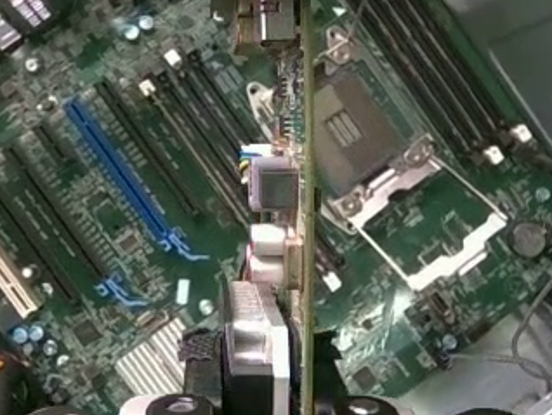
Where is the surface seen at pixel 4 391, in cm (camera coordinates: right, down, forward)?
(-12.5, 8.4, 31.0)

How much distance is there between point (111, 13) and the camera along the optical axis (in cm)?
36.9

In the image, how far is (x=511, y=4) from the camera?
1.146 ft

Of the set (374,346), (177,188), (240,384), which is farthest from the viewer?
(374,346)

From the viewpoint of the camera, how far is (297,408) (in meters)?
0.130

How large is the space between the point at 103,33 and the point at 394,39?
0.544 ft

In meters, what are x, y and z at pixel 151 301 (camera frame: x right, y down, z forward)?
(-0.069, 0.052, 0.380)

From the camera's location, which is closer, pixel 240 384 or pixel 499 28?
pixel 240 384

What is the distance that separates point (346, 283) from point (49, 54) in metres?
0.211

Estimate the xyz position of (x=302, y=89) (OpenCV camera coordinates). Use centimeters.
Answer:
(0.5, -2.3, 13.3)

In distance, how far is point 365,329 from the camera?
1.313 ft

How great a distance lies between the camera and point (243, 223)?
381mm

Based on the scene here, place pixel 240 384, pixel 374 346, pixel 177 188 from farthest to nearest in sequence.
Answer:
pixel 374 346 → pixel 177 188 → pixel 240 384

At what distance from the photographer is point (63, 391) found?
14.51 inches

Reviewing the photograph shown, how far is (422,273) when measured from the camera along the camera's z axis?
0.354m

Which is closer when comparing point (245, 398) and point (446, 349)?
point (245, 398)

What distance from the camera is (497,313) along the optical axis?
0.413m

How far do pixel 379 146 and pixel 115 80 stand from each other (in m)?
0.153

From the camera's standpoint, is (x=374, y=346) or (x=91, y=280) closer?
(x=91, y=280)

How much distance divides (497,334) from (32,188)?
0.278 m

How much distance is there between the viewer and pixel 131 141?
0.372 m

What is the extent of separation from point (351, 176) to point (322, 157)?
2.0 centimetres

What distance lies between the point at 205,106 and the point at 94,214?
86 mm
